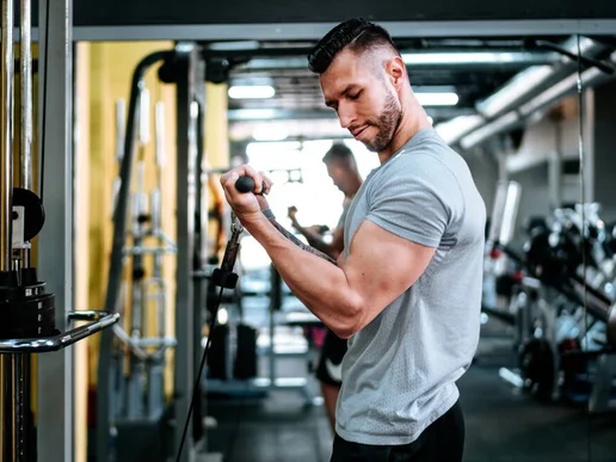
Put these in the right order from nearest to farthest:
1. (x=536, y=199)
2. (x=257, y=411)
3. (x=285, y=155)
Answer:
(x=285, y=155) < (x=257, y=411) < (x=536, y=199)

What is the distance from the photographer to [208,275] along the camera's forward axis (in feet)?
11.5

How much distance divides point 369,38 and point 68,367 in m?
1.01

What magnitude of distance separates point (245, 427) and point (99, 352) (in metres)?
1.49

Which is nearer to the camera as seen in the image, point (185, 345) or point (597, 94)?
point (185, 345)

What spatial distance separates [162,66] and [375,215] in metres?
2.42

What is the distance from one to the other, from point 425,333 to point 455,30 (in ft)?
5.49

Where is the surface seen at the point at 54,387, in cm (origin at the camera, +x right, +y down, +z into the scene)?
(-58, 36, 151)

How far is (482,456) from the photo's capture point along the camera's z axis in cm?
378

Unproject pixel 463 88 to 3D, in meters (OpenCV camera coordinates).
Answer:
(1.36, -1.24, 5.74)

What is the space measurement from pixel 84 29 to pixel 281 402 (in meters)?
3.54

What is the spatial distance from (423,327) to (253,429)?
11.5ft

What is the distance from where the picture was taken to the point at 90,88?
4196 mm

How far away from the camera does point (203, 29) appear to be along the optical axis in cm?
251

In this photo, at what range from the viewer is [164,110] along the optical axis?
5.05 metres

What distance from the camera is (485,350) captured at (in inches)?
282

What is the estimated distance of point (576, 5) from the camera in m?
2.50

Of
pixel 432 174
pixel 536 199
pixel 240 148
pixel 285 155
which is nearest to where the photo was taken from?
pixel 432 174

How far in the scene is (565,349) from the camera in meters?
5.17

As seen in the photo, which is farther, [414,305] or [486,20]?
[486,20]

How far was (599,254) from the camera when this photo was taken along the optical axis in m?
6.24

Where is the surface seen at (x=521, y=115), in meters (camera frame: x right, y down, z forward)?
(2.29, -1.25, 7.10)

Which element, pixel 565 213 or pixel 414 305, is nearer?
pixel 414 305
